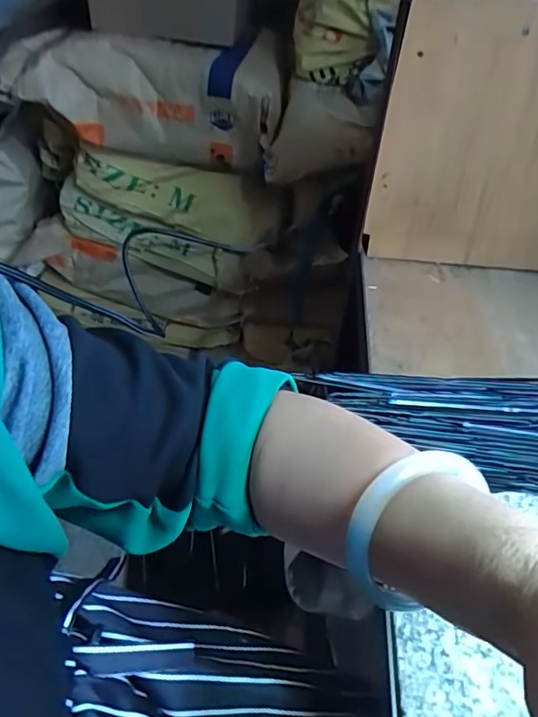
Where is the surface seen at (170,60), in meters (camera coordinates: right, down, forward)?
(-0.171, -0.516, 0.949)

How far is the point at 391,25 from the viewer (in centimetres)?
87.1

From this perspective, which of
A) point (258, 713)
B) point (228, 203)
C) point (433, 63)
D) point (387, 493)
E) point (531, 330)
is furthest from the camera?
point (228, 203)

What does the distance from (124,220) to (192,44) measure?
38.7 cm

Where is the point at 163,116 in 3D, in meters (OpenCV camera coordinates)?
(-0.193, -0.442, 1.001)

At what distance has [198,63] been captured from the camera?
3.162 feet

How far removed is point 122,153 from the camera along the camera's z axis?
1.097 metres

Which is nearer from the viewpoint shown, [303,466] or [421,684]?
[303,466]

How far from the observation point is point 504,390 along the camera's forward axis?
21.12 inches

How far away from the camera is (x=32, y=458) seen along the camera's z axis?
24.0 centimetres

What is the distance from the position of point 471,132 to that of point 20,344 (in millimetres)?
556

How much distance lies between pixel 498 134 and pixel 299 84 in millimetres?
542

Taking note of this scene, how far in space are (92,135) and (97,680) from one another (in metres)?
0.962

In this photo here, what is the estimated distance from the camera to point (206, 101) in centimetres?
97.9

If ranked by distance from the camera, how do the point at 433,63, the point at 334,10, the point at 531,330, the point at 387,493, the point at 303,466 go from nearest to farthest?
the point at 387,493 → the point at 303,466 → the point at 433,63 → the point at 531,330 → the point at 334,10

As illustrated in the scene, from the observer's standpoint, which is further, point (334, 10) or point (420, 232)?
point (334, 10)

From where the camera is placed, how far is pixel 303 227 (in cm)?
112.5

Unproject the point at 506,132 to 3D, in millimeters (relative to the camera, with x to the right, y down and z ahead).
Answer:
(257, -245, 593)

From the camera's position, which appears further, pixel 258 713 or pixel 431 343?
pixel 431 343

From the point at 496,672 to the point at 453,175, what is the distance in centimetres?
51.5

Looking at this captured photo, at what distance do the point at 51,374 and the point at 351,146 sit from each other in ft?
2.871

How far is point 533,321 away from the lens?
2.125ft

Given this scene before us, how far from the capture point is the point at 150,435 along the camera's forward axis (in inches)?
10.13
